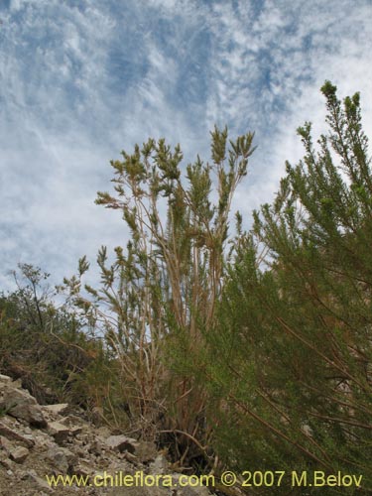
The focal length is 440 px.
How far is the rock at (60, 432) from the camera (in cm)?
420.3
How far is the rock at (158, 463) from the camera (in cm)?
412.9
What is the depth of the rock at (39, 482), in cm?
306.6
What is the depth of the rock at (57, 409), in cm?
525.2
